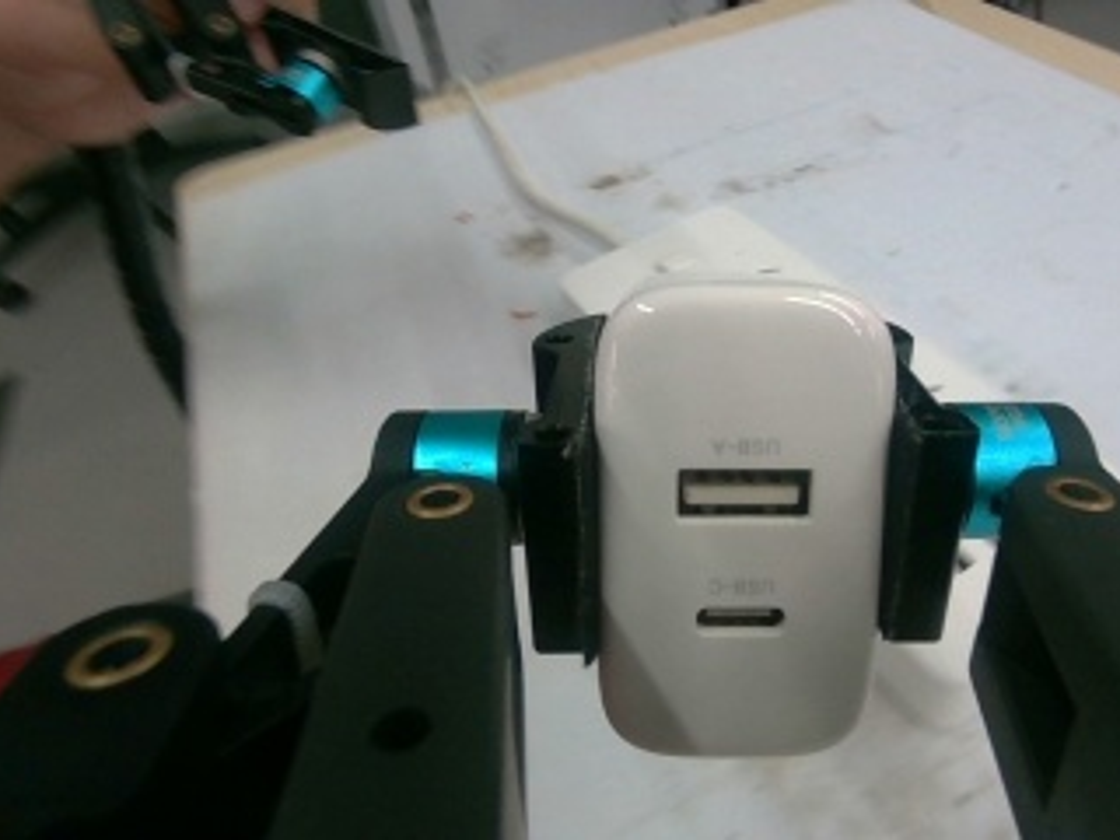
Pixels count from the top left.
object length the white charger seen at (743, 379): 6.1 centimeters.
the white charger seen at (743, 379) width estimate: 3.4 centimeters.
